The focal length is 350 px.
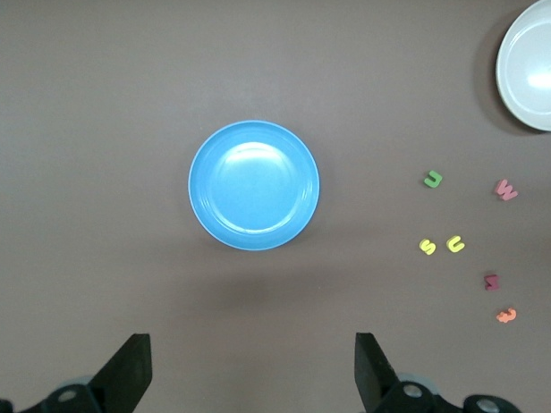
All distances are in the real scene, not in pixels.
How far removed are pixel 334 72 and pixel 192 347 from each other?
0.498 meters

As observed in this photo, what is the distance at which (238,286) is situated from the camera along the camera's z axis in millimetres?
566

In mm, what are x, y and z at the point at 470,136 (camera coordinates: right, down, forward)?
(313, -113, 554)

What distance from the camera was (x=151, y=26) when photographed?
0.511 metres

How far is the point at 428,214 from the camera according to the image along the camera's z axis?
56.7 cm

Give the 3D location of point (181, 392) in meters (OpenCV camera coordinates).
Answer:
(-0.161, 0.318, 0.584)

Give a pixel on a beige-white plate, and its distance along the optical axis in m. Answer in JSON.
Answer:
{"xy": [532, 68], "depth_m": 0.540}

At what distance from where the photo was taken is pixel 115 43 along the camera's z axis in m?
0.511

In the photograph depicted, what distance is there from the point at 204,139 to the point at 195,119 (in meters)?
0.034

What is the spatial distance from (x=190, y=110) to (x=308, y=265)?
30.8 cm

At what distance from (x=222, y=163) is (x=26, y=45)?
331 millimetres

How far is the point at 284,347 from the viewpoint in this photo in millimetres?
583

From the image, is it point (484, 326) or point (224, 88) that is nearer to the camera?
point (224, 88)

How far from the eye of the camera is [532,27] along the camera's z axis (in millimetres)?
531

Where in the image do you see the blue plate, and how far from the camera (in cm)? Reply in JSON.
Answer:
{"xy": [253, 185], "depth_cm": 54.1}

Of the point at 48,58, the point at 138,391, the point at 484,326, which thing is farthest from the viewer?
the point at 484,326

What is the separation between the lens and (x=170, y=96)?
0.525m

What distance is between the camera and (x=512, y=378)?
612 millimetres
